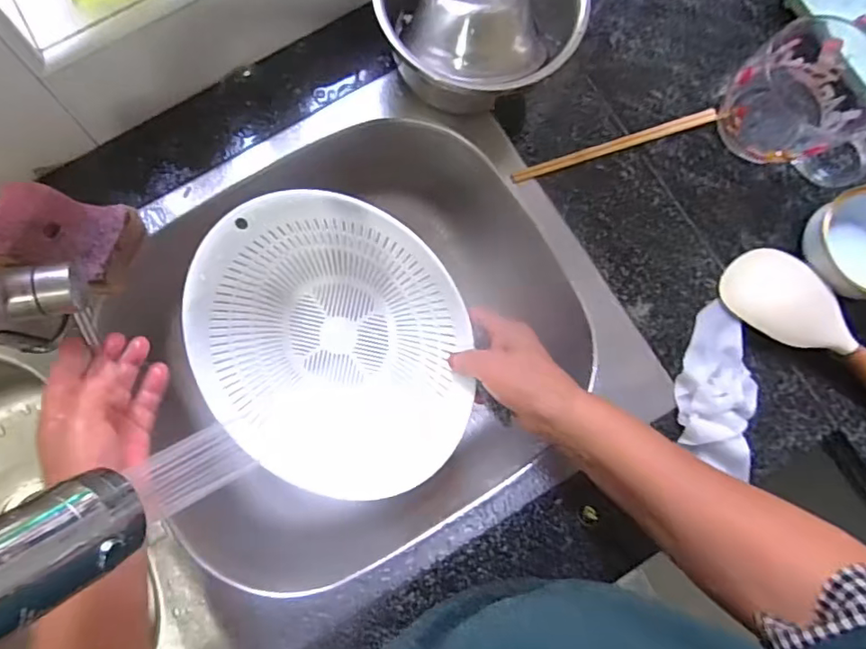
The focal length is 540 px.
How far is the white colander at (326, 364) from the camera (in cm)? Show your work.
Edges: (330, 192), (330, 498)
True size ≈ 29.3 cm
Apparent size = 498 − 192 = 306 px
Distance from the camera = focal length × true size / apparent size = 540 × 29.3 / 306 = 51.7 cm
